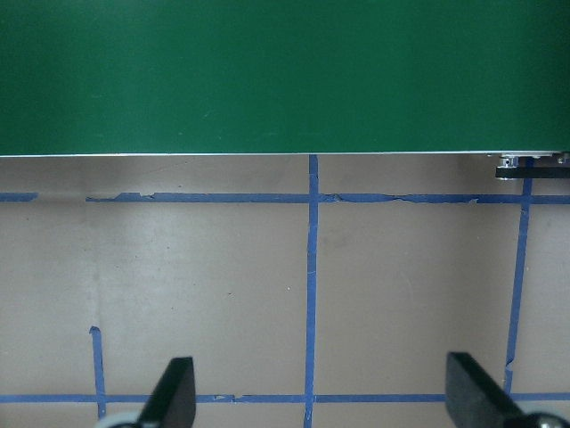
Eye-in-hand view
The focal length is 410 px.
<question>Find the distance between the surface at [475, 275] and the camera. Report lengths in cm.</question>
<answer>The surface at [475, 275] sits about 47.2 cm away.</answer>
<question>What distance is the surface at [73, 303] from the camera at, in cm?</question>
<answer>The camera is 47.0 cm from the surface at [73, 303].</answer>
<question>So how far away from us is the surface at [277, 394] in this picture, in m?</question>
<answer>Looks like 0.489 m.</answer>
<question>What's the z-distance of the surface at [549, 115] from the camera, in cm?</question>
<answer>I'd estimate 37.6 cm.</answer>
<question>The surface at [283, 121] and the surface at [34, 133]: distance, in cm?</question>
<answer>About 22.4 cm apart.</answer>
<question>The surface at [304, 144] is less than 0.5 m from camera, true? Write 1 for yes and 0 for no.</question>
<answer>1</answer>
